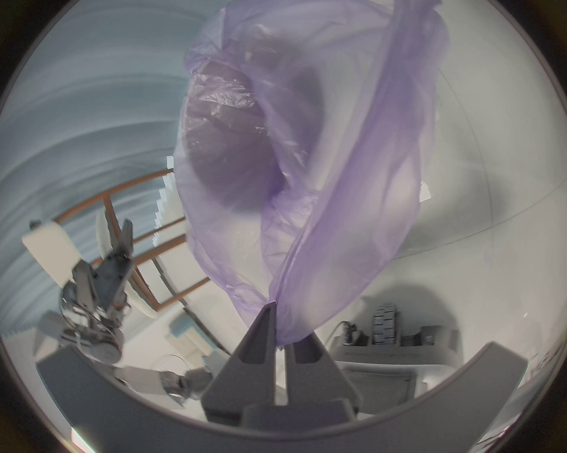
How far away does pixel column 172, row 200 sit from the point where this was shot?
About 86.1 cm from the camera.
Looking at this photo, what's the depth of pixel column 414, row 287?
About 31.3 cm.
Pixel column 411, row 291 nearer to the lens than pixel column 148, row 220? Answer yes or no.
Yes.
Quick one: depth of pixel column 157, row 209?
Looks like 103.1 cm.
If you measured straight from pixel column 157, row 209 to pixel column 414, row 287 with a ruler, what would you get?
I get 158.3 cm.
